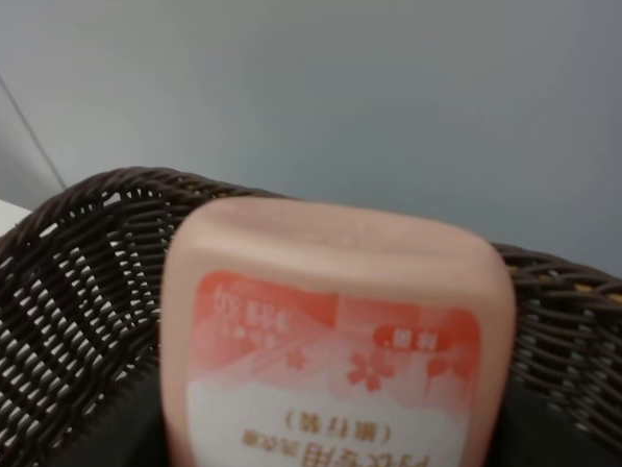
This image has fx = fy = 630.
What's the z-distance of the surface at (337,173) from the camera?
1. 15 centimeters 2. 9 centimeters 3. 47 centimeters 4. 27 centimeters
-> 3.
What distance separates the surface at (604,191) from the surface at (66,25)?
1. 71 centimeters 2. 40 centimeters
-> 2.
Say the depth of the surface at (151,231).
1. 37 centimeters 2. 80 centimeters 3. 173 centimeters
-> 1.
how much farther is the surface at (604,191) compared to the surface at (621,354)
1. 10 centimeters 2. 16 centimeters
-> 2.
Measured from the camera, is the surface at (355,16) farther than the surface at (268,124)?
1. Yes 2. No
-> 2.
